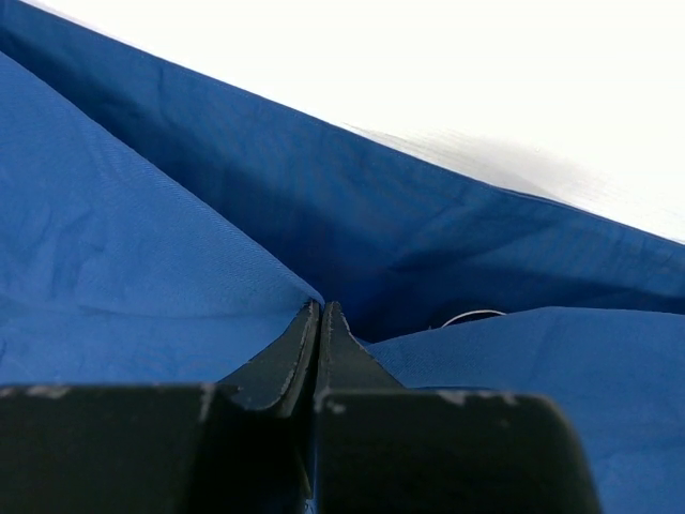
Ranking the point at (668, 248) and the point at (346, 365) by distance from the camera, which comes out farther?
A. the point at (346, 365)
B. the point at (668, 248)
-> B
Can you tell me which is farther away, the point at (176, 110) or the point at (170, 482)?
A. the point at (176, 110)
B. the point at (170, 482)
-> A
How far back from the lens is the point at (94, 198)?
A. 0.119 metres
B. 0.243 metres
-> B
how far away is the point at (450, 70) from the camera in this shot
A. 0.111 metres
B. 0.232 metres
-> B
